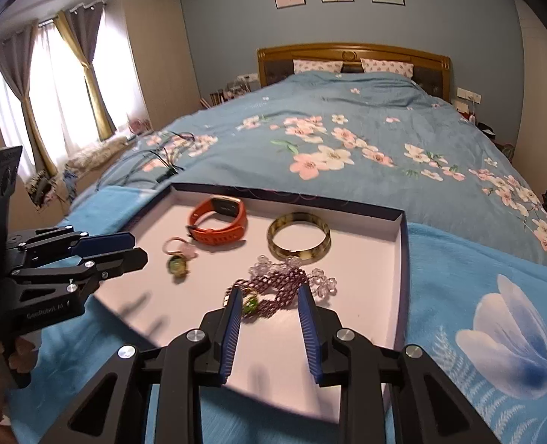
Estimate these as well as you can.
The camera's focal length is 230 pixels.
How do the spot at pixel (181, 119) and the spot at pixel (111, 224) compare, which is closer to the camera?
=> The spot at pixel (111, 224)
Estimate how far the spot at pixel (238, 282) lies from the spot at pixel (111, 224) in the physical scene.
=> 239 mm
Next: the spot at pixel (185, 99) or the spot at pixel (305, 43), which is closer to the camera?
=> The spot at pixel (305, 43)
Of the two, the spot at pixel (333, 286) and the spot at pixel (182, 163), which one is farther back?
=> The spot at pixel (182, 163)
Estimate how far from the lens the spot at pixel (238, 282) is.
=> 190 mm
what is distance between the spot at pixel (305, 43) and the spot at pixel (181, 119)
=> 1422 mm
